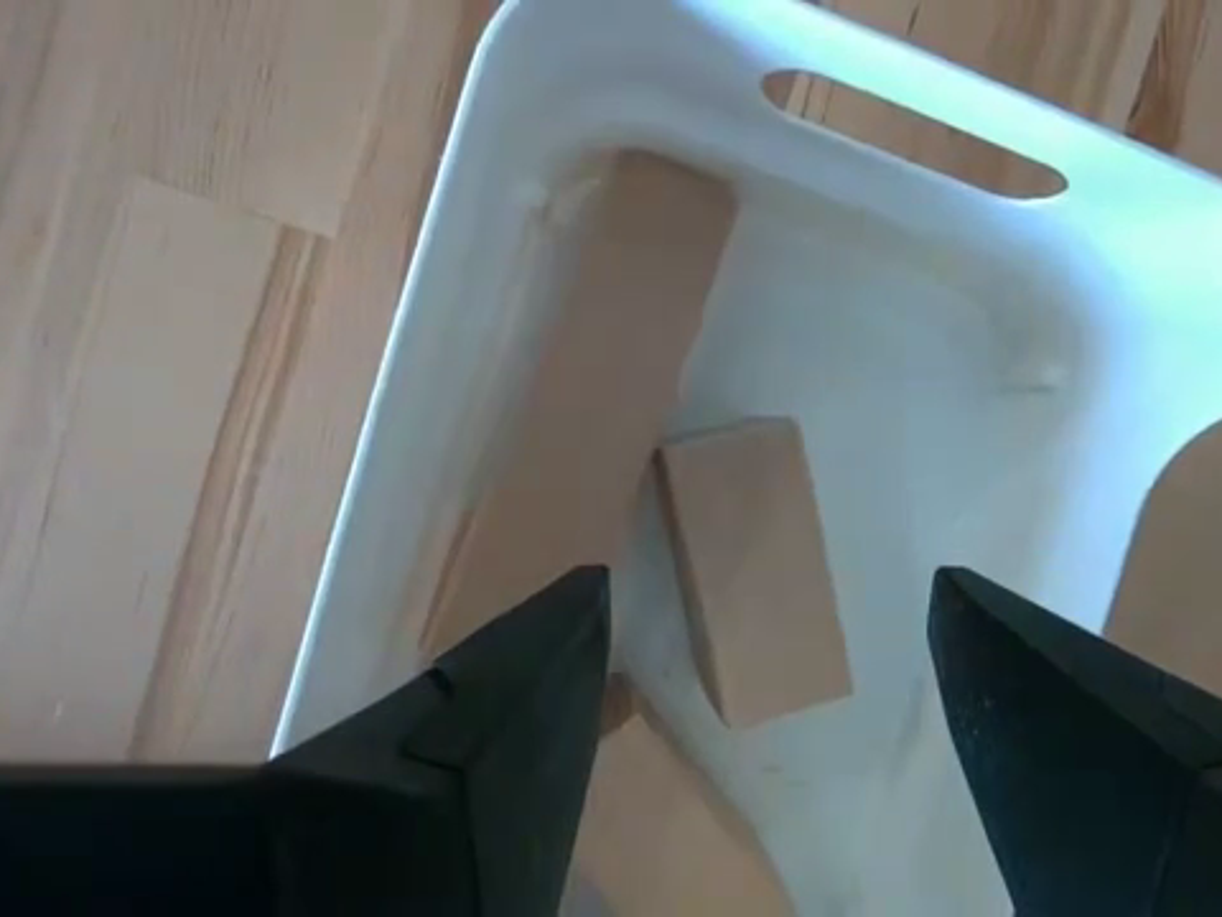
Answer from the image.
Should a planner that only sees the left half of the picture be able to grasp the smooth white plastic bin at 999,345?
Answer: No.
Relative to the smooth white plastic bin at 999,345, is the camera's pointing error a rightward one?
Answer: No.
